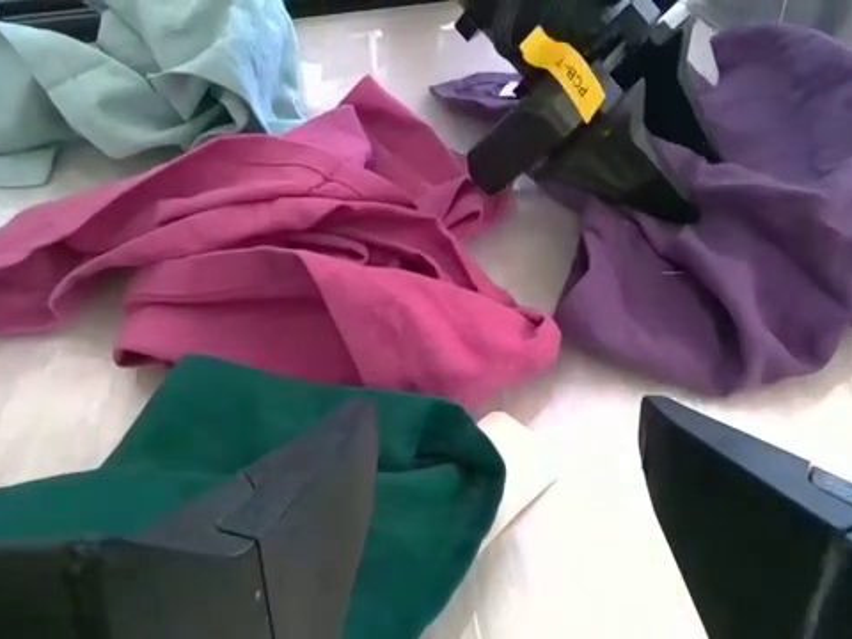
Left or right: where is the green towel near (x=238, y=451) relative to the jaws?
From what I can see, left.
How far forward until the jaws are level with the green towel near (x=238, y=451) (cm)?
About 6.4 centimeters, forward only.
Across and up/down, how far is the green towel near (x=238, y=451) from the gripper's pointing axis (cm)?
Go 8.2 centimeters left and 4.9 centimeters down.
